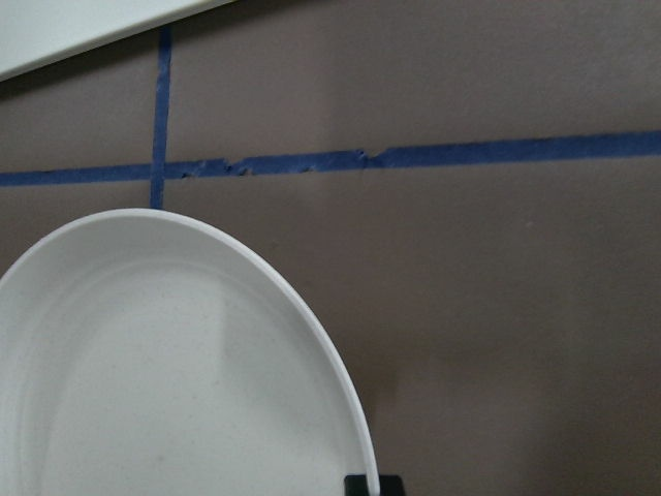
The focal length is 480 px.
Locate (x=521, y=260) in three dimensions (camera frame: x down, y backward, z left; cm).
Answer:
(0.6, -19.9, -7.9)

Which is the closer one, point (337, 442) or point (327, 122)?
point (337, 442)

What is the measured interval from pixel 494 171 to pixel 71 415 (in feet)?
0.722

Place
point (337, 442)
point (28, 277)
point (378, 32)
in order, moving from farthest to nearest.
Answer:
point (378, 32), point (28, 277), point (337, 442)

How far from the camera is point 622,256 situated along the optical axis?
185 mm

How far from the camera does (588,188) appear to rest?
0.191m

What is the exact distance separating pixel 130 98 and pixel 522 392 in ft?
0.875

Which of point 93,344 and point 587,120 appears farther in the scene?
point 93,344

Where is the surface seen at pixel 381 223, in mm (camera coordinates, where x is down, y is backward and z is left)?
(-11, -223, -23)

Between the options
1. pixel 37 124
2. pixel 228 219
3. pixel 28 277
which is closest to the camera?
pixel 28 277

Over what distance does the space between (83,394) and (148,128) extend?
0.152 m

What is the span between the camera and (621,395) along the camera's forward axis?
0.182 m

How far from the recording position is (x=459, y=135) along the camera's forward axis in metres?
0.212

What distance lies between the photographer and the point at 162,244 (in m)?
0.192

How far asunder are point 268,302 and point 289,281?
52mm

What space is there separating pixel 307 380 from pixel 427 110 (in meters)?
0.130

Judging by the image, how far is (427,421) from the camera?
0.209m

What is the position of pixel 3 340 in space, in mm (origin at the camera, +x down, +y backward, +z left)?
(42, -215, 148)

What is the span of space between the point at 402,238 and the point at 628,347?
0.099 m

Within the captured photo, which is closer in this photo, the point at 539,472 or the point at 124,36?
the point at 539,472

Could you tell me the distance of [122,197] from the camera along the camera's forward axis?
0.287 meters

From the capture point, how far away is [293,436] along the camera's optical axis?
18.3cm

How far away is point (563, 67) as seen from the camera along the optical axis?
0.198 metres
